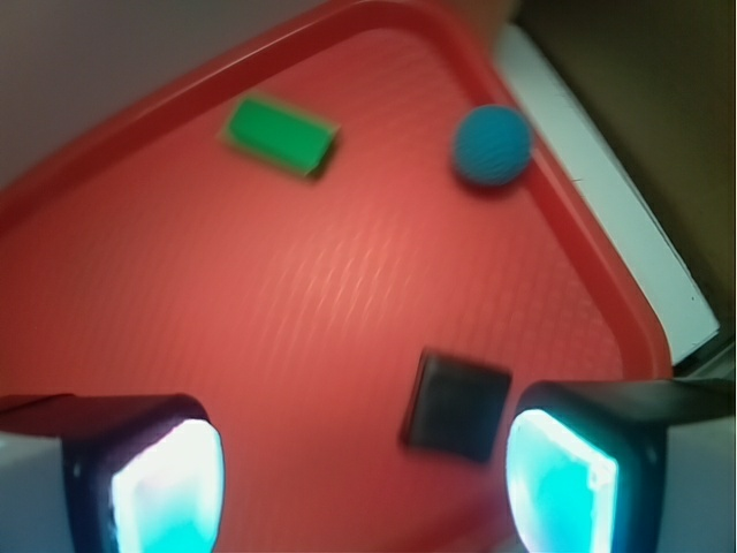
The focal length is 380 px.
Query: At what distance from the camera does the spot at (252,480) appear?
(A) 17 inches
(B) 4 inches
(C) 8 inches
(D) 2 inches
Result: (C)
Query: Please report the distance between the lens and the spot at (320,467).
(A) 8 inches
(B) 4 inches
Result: (A)
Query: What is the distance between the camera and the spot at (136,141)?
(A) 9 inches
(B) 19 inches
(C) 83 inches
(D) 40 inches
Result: (A)
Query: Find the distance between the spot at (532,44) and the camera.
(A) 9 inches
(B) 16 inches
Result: (A)
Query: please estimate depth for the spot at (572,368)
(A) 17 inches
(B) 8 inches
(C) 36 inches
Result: (B)
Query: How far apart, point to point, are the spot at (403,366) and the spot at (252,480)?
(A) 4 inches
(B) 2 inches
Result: (A)
